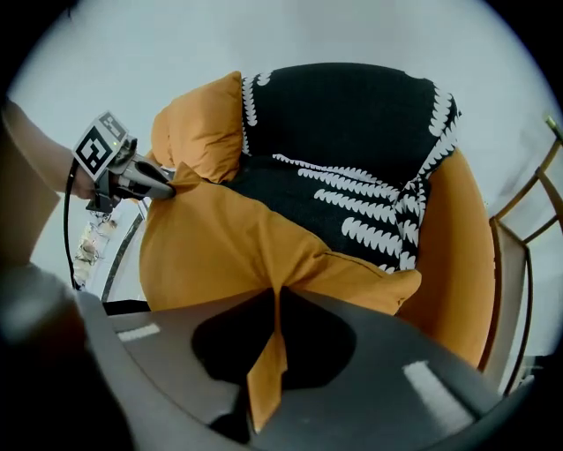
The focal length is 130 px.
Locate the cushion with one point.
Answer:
(220, 248)

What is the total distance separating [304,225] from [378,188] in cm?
22.1

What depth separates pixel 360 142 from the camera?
281mm

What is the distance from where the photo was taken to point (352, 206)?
0.974 ft

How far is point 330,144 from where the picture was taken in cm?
32.9

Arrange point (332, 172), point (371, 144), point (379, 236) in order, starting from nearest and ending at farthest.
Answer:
point (379, 236)
point (371, 144)
point (332, 172)

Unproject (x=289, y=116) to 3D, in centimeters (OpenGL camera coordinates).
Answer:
(2.2, 32.0, -32.8)

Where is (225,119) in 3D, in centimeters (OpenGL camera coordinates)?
(-17.8, 33.7, -33.9)

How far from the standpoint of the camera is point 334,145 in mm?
325

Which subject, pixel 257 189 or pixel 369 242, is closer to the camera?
pixel 369 242

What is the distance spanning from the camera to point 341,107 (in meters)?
0.244

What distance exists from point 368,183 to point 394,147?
4.50 inches

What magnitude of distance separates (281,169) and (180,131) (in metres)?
0.463

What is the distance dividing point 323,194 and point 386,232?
0.178m

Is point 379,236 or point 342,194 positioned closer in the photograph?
point 379,236

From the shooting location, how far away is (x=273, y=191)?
0.379 metres

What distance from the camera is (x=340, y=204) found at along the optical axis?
31.0 centimetres

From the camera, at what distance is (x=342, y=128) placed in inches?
11.05
